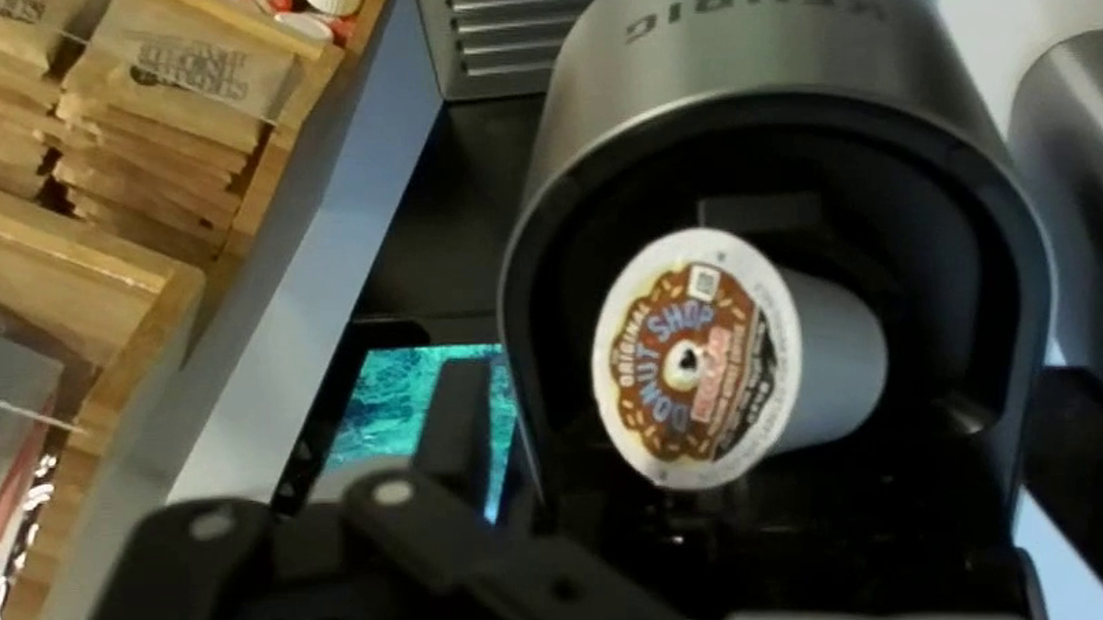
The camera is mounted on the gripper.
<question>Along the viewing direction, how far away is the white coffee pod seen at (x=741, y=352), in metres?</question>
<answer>approx. 0.192 meters</answer>
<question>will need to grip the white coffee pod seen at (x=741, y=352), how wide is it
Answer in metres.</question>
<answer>approx. 0.058 meters</answer>
